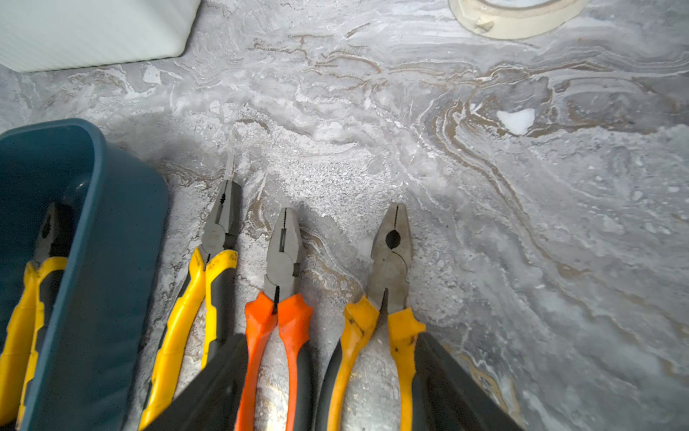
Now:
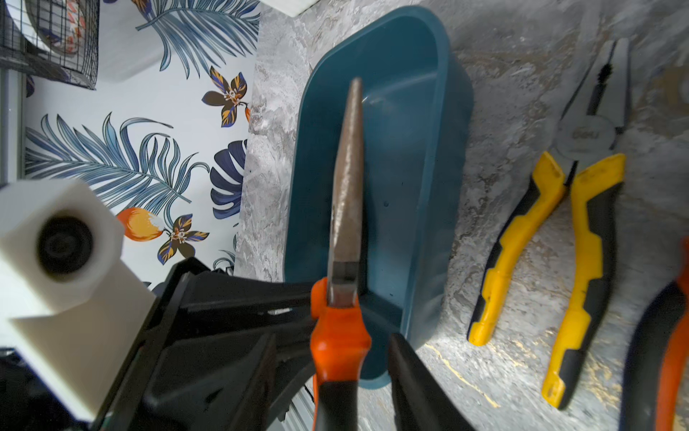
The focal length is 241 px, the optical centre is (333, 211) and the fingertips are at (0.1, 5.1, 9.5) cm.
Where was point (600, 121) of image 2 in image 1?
[220, 228]
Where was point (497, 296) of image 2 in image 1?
[162, 375]
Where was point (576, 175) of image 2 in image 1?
[207, 264]
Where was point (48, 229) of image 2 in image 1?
out of view
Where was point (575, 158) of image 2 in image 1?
[209, 252]
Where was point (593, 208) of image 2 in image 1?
[213, 287]
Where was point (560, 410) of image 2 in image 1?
out of view
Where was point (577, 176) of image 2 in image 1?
[207, 265]
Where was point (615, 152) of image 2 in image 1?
[225, 249]
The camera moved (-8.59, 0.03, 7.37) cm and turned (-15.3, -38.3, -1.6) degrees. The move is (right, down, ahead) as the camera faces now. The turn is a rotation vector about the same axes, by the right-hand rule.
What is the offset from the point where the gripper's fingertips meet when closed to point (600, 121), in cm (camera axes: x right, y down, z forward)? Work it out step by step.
Same point in image 1: (220, 228)
Lens distortion: small
Without the rotation = (220, 228) rotated by (15.3, 38.3, 1.6) degrees = (390, 161)
Disparity in x = 390 - 600 = -210 px
Pixels from centre = 390 - 333 = 57 px
Depth = (focal length · move right - pixels from centre · move ahead) / disparity = (241 · (-8.59) - 57 · 7.37) / (-210) = (-2070.19 - 420.09) / (-210) = -2490.28 / (-210) = 11.9 cm
Right of the camera ≈ 13.2 cm
Down from the camera ≈ -4.1 cm
From the fingertips = (right, down, depth) - fingertips = (13.2, -4.1, 11.9) - (0.1, 5.1, 9.5) = (13.1, -9.2, 2.4) cm
Is that point where the fingertips would close? no
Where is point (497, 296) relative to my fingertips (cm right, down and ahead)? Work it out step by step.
Same point in image 1: (162, 375)
Lens distortion: small
Without the rotation = (162, 375) rotated by (15.3, 38.3, 1.6) degrees = (351, 272)
Disparity in x = 351 - 497 = -146 px
Pixels from centre = 351 - 333 = 18 px
Depth = (focal length · move right - pixels from centre · move ahead) / disparity = (241 · (-8.59) - 18 · 7.37) / (-146) = (-2070.19 - 132.66) / (-146) = -2202.85 / (-146) = 15.1 cm
Right of the camera ≈ 10.3 cm
Down from the camera ≈ 5.0 cm
From the fingertips = (right, down, depth) - fingertips = (10.3, 5.0, 15.1) - (0.1, 5.1, 9.5) = (10.2, -0.1, 5.6) cm
Is that point where the fingertips would close? no
